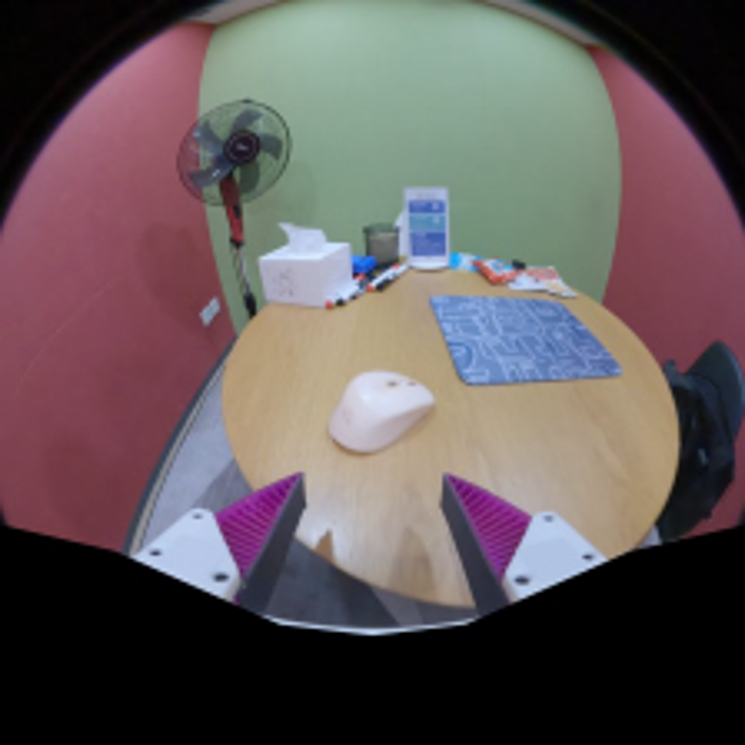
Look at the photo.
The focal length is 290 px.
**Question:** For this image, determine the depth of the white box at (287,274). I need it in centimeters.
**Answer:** 49.3

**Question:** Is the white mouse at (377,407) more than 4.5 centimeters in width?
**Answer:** yes

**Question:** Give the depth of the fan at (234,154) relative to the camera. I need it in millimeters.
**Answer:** 671

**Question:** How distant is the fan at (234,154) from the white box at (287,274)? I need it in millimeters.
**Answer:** 650

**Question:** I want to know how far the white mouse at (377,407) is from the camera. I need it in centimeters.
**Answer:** 26.6

